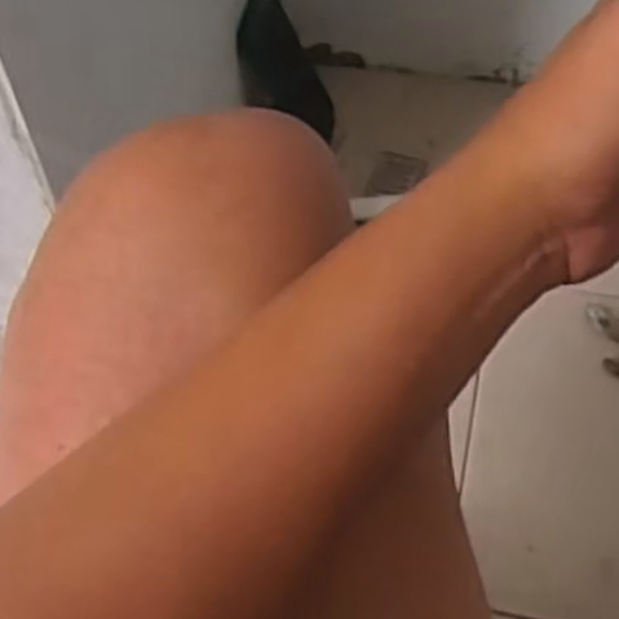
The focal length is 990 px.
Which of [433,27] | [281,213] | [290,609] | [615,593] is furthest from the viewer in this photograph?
[433,27]

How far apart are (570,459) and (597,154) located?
22.10 inches

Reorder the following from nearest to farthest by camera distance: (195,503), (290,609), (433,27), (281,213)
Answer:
(195,503) < (290,609) < (281,213) < (433,27)

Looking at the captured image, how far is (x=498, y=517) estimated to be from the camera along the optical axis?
77.2 cm

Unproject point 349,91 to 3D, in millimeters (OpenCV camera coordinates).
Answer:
(43, -232, 1035)

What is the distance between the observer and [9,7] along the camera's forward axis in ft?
1.489

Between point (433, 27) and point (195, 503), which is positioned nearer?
point (195, 503)

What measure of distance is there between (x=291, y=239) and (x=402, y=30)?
73.2 cm

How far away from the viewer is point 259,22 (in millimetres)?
883

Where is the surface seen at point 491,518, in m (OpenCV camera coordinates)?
(0.141, 0.161, 0.772)

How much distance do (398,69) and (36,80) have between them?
0.629 metres

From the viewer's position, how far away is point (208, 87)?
2.684 ft

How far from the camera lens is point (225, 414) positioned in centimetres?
27.8

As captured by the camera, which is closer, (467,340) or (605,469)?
(467,340)

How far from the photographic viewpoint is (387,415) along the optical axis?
28.7 cm

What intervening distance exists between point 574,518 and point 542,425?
0.082m

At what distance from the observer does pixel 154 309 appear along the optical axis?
0.330 metres

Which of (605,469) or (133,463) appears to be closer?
(133,463)

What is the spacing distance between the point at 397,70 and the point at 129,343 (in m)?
0.797

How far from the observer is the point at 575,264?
1.016 ft

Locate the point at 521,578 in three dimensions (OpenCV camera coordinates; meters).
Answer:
(0.159, 0.200, 0.747)

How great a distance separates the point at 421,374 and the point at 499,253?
0.042 meters

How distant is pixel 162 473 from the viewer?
0.892 feet
